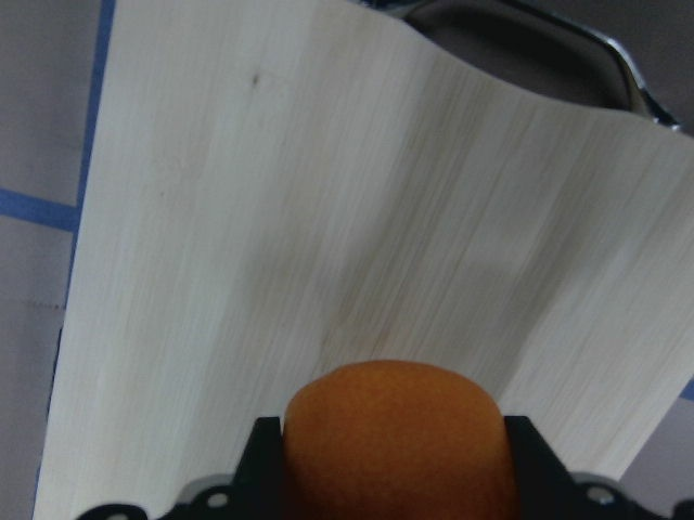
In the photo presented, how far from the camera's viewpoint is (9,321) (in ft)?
0.65

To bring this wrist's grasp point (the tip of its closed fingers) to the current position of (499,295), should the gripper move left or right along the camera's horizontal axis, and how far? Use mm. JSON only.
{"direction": "right", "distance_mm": 45}

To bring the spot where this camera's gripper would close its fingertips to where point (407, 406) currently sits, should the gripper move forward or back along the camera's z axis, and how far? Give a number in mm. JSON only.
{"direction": "back", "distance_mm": 25}

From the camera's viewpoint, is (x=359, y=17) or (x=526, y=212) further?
(x=526, y=212)

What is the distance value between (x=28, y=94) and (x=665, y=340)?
0.836 ft

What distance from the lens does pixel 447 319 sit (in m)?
0.20

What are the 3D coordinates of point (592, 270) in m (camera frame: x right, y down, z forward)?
(0.092, 0.004, 0.191)

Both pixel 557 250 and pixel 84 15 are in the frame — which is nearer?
pixel 84 15

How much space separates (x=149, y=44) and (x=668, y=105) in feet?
0.58

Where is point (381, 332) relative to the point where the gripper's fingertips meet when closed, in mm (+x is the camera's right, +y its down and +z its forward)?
(0, -30, 35)

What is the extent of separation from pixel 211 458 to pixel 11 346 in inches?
3.71

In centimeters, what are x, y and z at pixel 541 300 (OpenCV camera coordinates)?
(7.4, 1.6, 19.5)

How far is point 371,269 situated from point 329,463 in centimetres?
7.8

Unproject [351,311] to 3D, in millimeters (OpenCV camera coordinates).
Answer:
(0, 20, 192)

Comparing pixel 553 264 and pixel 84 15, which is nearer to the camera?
pixel 84 15

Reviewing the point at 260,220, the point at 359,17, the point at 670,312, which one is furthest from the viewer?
the point at 670,312

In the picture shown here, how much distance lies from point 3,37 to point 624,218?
0.22 metres

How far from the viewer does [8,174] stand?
17.8cm

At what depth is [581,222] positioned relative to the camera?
184 mm

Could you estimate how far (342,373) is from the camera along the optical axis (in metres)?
0.15

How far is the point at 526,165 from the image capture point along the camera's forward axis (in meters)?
0.18

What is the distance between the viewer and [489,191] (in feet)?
0.58

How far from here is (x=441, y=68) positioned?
163 millimetres

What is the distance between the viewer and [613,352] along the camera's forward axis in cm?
20.4

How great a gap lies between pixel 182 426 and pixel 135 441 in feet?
0.07

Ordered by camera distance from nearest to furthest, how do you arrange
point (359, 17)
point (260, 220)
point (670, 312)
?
point (359, 17), point (260, 220), point (670, 312)

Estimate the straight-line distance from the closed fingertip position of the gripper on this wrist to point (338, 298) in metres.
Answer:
0.06
